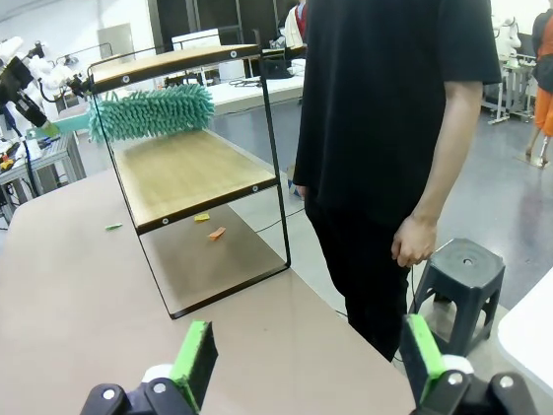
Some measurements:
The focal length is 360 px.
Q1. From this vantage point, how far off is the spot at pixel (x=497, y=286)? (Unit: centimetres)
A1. around 106.0 centimetres

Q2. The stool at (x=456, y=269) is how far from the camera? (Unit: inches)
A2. around 43.0 inches

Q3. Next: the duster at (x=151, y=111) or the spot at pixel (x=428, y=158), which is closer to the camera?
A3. the spot at pixel (x=428, y=158)

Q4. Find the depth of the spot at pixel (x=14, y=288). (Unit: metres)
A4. around 0.596 metres

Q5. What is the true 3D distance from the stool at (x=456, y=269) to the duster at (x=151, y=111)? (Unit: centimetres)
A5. around 104.9 centimetres

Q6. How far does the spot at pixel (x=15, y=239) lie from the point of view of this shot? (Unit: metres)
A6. around 0.782 metres

